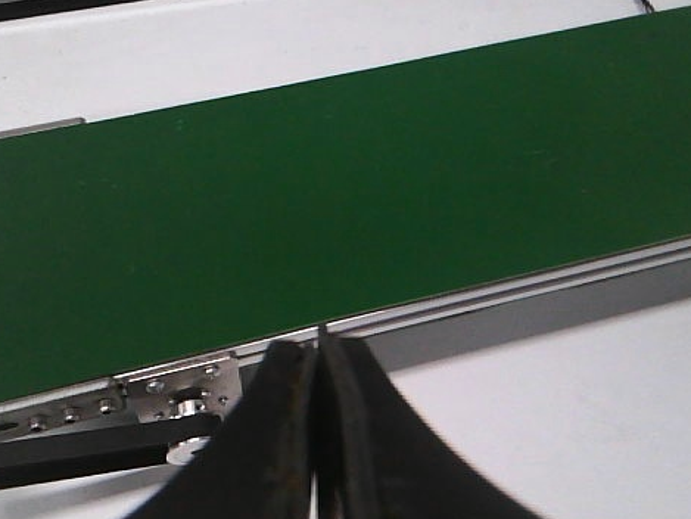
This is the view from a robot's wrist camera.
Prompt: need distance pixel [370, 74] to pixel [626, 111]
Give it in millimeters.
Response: about 140 millimeters

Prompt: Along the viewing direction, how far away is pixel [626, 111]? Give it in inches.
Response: about 15.5 inches

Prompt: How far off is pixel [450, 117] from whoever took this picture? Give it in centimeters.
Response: about 39.2 centimeters

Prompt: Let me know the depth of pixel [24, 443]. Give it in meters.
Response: about 0.298 meters

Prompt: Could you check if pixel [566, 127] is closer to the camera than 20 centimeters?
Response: no

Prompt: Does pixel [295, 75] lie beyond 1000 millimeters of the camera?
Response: no

